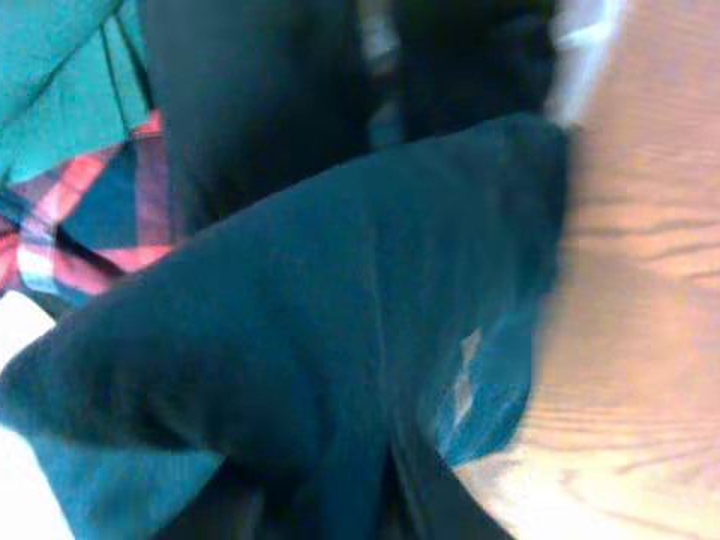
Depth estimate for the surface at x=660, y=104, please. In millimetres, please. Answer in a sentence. In this image, the depth of the surface at x=660, y=104 is roughly 377 mm.
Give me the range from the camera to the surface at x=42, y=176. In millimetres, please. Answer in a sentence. The distance from the camera to the surface at x=42, y=176 is 183 mm.
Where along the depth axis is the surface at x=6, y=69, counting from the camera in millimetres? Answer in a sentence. The surface at x=6, y=69 is at a depth of 164 mm.
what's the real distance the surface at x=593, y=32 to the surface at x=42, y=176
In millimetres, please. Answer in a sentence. The distance from the surface at x=593, y=32 to the surface at x=42, y=176 is 232 mm.
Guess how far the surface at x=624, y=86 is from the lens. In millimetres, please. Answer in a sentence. Looking through the camera, the surface at x=624, y=86 is about 366 mm away.
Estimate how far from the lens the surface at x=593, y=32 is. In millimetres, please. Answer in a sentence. The camera's distance to the surface at x=593, y=32 comes out to 208 mm.
